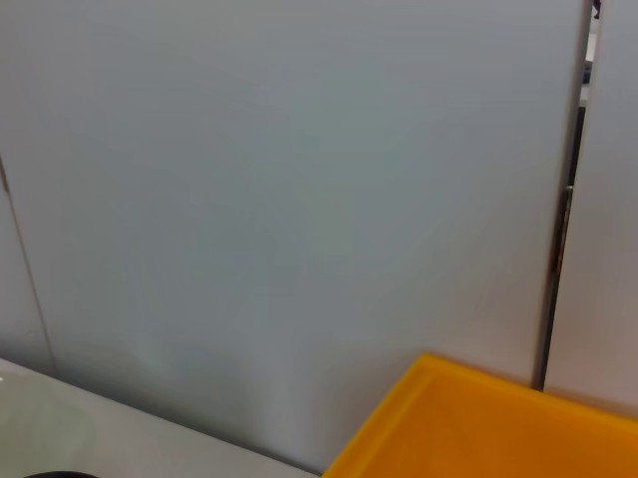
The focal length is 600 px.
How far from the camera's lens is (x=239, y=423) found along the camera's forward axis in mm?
434

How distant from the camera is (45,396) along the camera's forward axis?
0.42 meters

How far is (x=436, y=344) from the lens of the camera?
330mm

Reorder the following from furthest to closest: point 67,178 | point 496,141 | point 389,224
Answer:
point 67,178
point 389,224
point 496,141

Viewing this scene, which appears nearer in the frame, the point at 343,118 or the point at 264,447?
the point at 343,118

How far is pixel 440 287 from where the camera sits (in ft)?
1.03

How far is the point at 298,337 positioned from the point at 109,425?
15.7 cm

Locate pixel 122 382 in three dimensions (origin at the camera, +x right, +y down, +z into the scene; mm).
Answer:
(-163, 114, 487)

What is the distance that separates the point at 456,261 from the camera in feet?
1.00

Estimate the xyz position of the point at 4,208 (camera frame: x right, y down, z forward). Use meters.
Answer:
(-0.249, -0.025, 0.474)

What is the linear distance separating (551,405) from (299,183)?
0.17 metres

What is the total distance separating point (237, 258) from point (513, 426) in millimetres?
185

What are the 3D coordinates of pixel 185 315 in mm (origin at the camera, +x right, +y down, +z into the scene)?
(-97, 52, 419)

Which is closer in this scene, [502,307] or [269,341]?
[502,307]

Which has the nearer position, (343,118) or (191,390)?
(343,118)

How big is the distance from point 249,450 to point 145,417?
85 millimetres

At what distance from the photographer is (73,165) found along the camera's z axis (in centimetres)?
42.0

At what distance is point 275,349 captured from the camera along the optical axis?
1.276ft

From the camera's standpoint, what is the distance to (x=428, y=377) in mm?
318

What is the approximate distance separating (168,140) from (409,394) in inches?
8.14

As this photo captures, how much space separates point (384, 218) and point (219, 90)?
4.66 inches

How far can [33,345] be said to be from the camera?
0.53m

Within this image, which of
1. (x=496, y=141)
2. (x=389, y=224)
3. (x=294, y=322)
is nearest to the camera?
(x=496, y=141)
